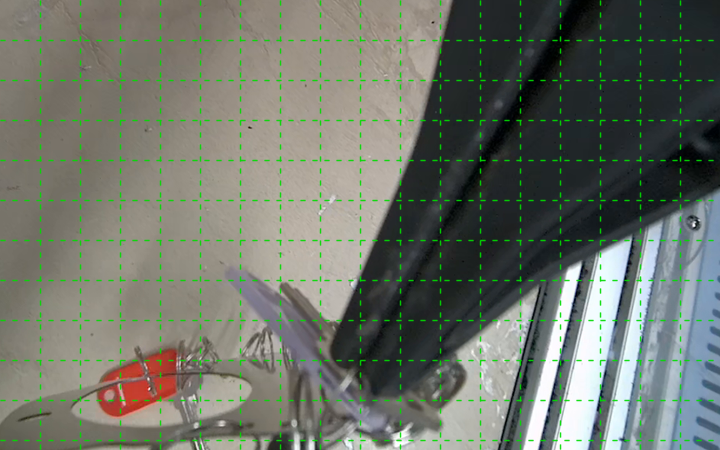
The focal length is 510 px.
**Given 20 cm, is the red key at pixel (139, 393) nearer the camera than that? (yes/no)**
no

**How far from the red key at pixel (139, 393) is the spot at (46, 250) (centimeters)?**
roughly 8.9 cm

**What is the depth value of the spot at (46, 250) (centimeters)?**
roughly 26.7 cm

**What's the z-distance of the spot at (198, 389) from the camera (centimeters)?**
roughly 28.1 cm

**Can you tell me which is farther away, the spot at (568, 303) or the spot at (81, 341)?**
the spot at (568, 303)

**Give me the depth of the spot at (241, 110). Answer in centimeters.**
roughly 30.7 cm

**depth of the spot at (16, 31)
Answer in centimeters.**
roughly 27.6 cm

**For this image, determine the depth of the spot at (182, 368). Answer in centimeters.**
roughly 28.0 cm

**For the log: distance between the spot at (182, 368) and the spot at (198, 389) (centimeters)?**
roughly 1.4 cm

